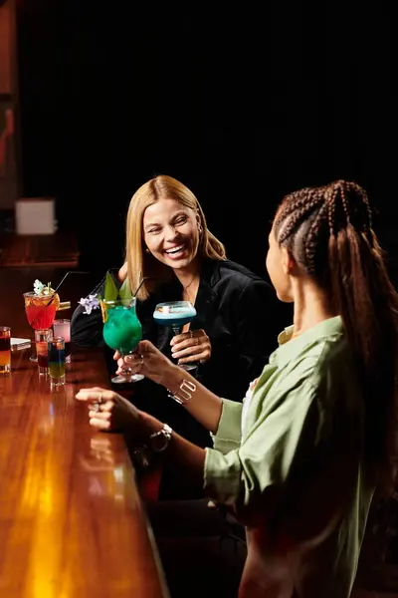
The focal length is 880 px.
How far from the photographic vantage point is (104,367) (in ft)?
9.60

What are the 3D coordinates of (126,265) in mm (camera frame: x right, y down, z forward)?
(-285, -132, 3475)

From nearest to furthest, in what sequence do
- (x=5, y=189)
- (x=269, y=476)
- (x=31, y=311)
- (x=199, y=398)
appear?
(x=269, y=476) → (x=199, y=398) → (x=31, y=311) → (x=5, y=189)

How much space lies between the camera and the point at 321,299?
69.8 inches

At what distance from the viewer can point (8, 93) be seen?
6418 mm

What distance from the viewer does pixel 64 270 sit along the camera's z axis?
4816 mm

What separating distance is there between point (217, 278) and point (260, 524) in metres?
1.74

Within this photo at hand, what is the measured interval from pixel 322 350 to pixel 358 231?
251 mm

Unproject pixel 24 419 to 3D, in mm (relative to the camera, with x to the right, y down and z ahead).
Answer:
(-448, 308, 2258)

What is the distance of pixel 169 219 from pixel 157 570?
210 centimetres

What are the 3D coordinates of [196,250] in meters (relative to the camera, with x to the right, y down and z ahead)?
(-0.01, -0.19, 3.40)

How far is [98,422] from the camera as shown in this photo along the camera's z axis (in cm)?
193

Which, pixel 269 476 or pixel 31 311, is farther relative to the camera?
pixel 31 311

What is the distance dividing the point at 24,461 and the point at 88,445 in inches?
6.4

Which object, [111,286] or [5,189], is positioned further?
[5,189]

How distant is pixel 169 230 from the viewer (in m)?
3.30

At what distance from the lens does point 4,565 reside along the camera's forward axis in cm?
137

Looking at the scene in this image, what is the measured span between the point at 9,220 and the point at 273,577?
4847 mm

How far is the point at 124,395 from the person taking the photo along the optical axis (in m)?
3.29

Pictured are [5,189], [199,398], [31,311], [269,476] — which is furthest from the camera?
[5,189]

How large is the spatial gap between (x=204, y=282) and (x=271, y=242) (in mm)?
1532

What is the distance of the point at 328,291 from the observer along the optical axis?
5.80ft

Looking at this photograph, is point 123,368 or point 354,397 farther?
point 123,368
